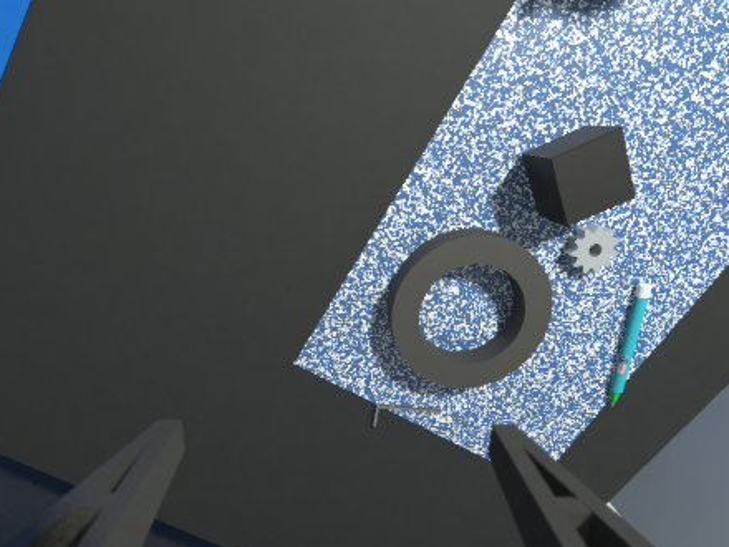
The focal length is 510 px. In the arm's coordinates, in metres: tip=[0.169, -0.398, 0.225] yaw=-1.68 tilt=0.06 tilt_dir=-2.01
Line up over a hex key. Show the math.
Hex key: at (395, 406)
Going straight down, the gripper lands at: (318, 215)
Gap right in the picture ≈ 0.061 m
Gap up in the picture ≈ -0.151 m
Picture right, in the arm's axes = (cos(yaw), sin(yaw)) = (cos(-1.68), sin(-1.68)) = (-0.109, -0.994)
Picture up, in the arm's axes = (-sin(yaw), cos(yaw)) = (0.994, -0.109)
Move = gap right * picture right + gap up * picture up = 0.061 * (-0.109, -0.994) + (-0.151) * (0.994, -0.109) = (-0.157, -0.044) m
New position = tip + move = (0.169, -0.398) + (-0.157, -0.044) = (0.012, -0.442) m
Distance to move = sqrt((-0.157)^2 + (-0.044)^2) = 0.163 m
Lined up to begin with (within 0.02 m)? 0.163 >= 0.02, so no
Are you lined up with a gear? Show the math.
Gear: at (597, 252)
Going straight down, the gripper lands at: (318, 215)
Gap right in the picture ≈ 0.198 m
Gap up in the picture ≈ -0.024 m
Picture right, in the arm's axes = (cos(yaw), sin(yaw)) = (cos(-1.68), sin(-1.68)) = (-0.109, -0.994)
Picture up, in the arm's axes = (-sin(yaw), cos(yaw)) = (0.994, -0.109)
Move = gap right * picture right + gap up * picture up = 0.198 * (-0.109, -0.994) + (-0.024) * (0.994, -0.109) = (-0.045, -0.194) m
New position = tip + move = (0.169, -0.398) + (-0.045, -0.194) = (0.124, -0.592) m
Distance to move = sqrt((-0.045)^2 + (-0.194)^2) = 0.199 m
Lined up (within 0.02 m)? 0.199 >= 0.02, so no
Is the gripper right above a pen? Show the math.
Pen: at (630, 340)
Going straight down, the gripper lands at: (318, 215)
Gap right in the picture ≈ 0.240 m
Gap up in the picture ≈ -0.092 m
Picture right, in the arm's axes = (cos(yaw), sin(yaw)) = (cos(-1.68), sin(-1.68)) = (-0.109, -0.994)
Picture up, in the arm's axes = (-sin(yaw), cos(yaw)) = (0.994, -0.109)
Move = gap right * picture right + gap up * picture up = 0.240 * (-0.109, -0.994) + (-0.092) * (0.994, -0.109) = (-0.118, -0.229) m
New position = tip + move = (0.169, -0.398) + (-0.118, -0.229) = (0.051, -0.627) m
Distance to move = sqrt((-0.118)^2 + (-0.229)^2) = 0.258 m
Lined up (within 0.02 m)? 0.258 >= 0.02, so no
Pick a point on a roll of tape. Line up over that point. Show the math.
Roll of tape: at (497, 348)
Going straight down, the gripper lands at: (318, 215)
Gap right in the picture ≈ 0.132 m
Gap up in the picture ≈ -0.094 m
Picture right, in the arm's axes = (cos(yaw), sin(yaw)) = (cos(-1.68), sin(-1.68)) = (-0.109, -0.994)
Picture up, in the arm's axes = (-sin(yaw), cos(yaw)) = (0.994, -0.109)
Move = gap right * picture right + gap up * picture up = 0.132 * (-0.109, -0.994) + (-0.094) * (0.994, -0.109) = (-0.108, -0.121) m
New position = tip + move = (0.169, -0.398) + (-0.108, -0.121) = (0.061, -0.519) m
Distance to move = sqrt((-0.108)^2 + (-0.121)^2) = 0.162 m
Lined up to begin with (within 0.02 m)? 0.162 >= 0.02, so no
